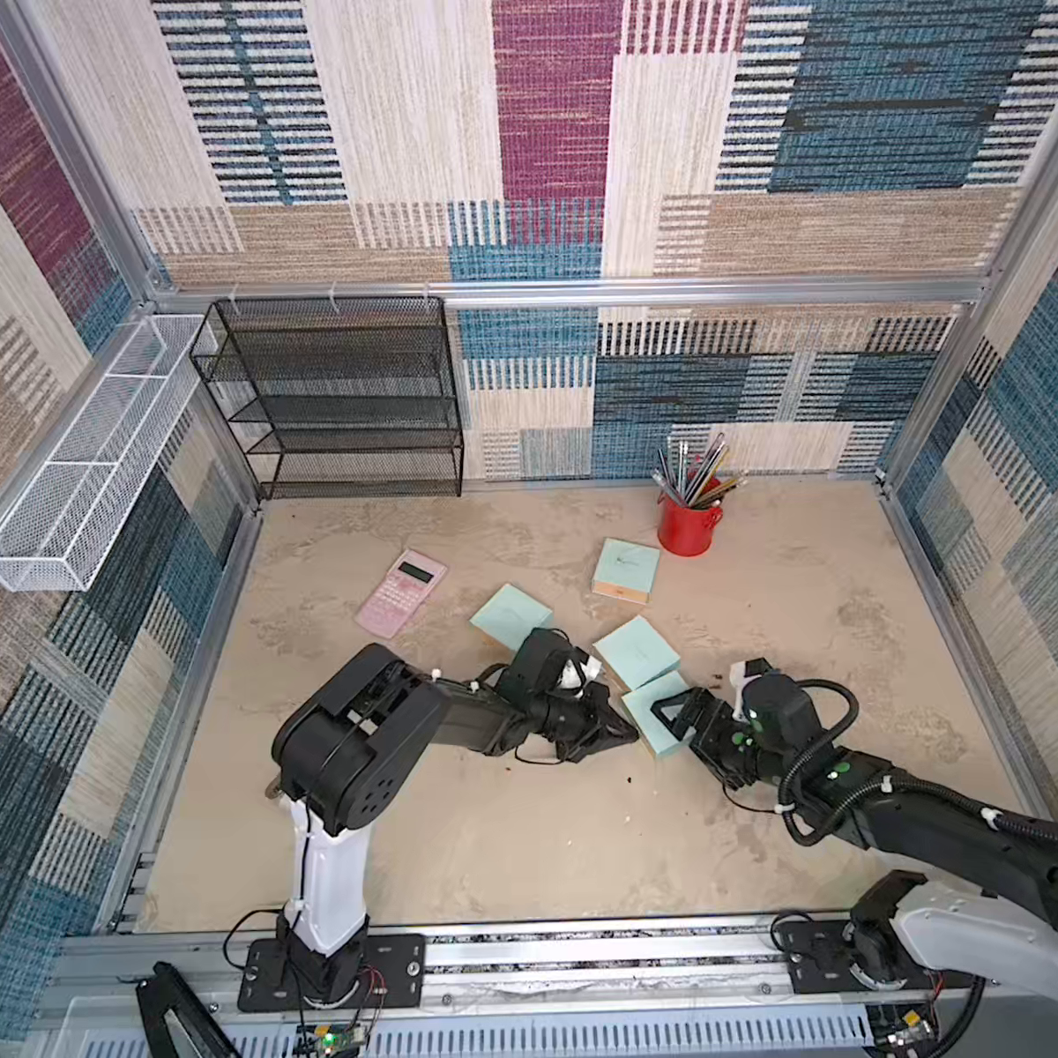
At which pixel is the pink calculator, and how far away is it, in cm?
(391, 605), 104.9 cm
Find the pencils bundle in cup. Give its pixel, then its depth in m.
(690, 479), 1.085 m
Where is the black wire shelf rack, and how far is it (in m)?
(335, 375), 1.085 m
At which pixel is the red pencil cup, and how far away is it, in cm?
(681, 532), 110.9 cm
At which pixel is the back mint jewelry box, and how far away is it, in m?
(622, 570), 1.064 m
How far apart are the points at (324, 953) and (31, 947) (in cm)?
37.4
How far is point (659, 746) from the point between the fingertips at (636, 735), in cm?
4.1
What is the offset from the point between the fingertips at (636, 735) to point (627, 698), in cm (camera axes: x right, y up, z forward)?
-1.1, 4.8, 1.2
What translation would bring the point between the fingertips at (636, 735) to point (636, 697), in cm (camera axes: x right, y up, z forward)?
0.2, 4.9, 1.4
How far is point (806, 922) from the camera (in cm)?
74.6
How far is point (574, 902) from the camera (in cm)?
79.5
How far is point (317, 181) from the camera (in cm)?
84.1
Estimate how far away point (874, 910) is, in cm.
66.4
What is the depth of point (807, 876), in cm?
81.5
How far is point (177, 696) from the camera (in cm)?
102.4
